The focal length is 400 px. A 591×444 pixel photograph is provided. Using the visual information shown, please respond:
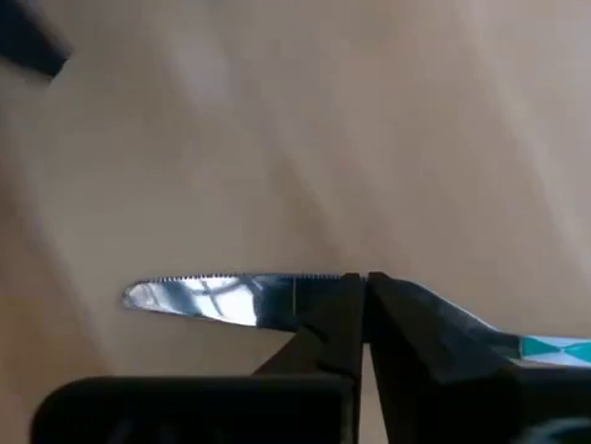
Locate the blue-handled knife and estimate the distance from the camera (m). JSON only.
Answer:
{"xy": [222, 300], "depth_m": 0.111}

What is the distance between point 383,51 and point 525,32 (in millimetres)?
42

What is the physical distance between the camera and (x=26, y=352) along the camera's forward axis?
4.46 inches

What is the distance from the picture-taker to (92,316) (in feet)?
0.370

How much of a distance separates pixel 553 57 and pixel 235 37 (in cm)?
9.1

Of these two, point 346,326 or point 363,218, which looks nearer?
point 346,326

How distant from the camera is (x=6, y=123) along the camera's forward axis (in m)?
0.115

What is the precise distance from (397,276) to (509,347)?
1.47 inches

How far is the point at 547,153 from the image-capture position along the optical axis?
0.354 feet

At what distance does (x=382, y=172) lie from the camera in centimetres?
11.0

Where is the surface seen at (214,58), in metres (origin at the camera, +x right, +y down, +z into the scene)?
(-0.022, -0.045, 0.113)

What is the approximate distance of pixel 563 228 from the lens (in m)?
0.107

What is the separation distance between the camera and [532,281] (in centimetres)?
10.7

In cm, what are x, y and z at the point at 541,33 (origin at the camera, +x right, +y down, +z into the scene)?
(7.1, -5.4, 10.9)

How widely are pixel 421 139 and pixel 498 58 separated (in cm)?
3.3

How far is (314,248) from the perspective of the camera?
110 millimetres
